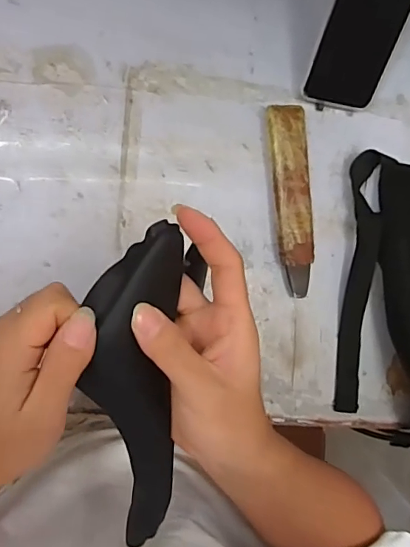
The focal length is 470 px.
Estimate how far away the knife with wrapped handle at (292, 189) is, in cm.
46.7
